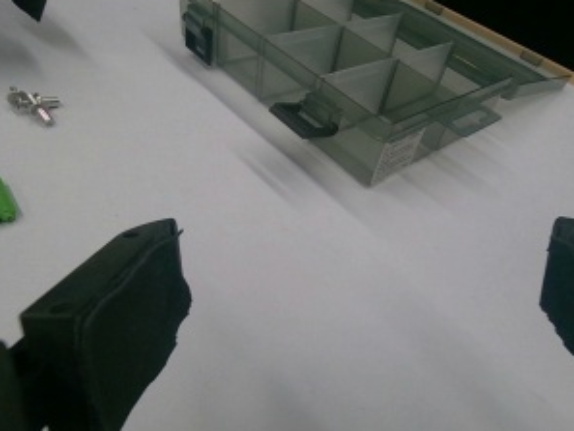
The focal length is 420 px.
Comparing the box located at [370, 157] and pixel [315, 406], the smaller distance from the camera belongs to pixel [315, 406].
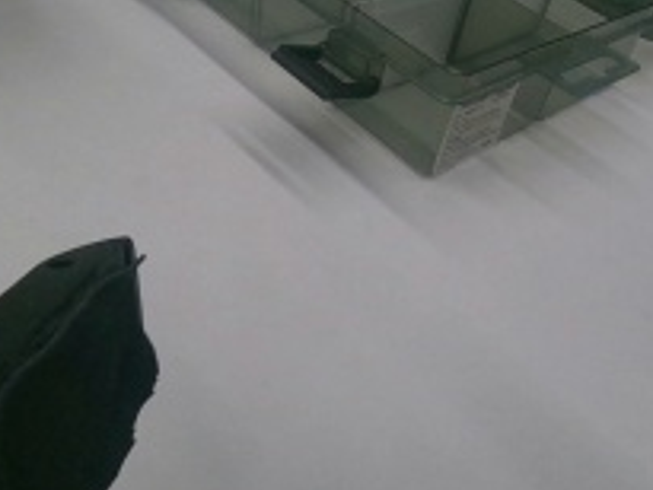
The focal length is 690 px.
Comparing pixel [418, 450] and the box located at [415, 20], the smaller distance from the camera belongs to pixel [418, 450].
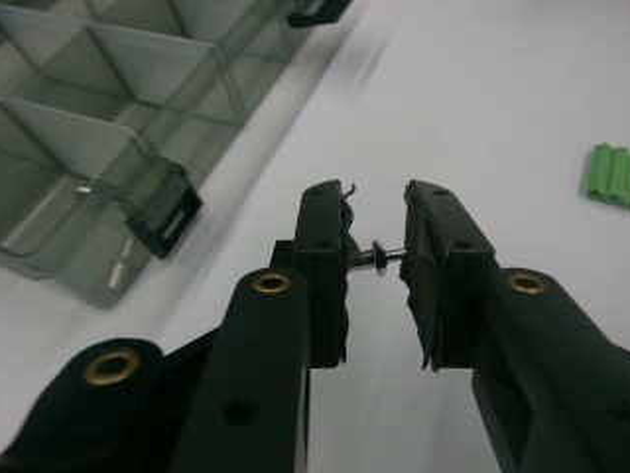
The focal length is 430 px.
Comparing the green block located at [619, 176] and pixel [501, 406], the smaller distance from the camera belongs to pixel [501, 406].
